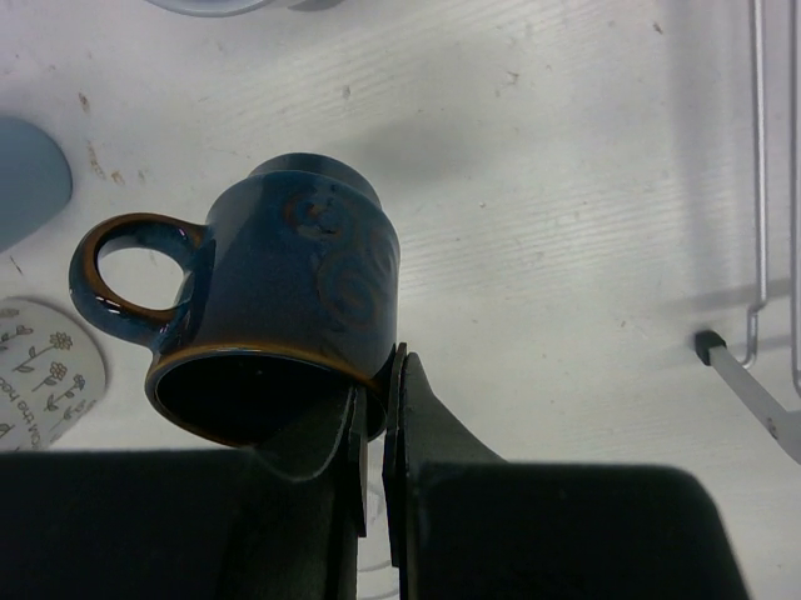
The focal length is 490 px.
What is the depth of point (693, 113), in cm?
21.0
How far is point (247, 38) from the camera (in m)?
0.219
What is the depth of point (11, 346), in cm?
26.0
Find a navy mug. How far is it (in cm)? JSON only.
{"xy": [282, 315], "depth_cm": 11.3}
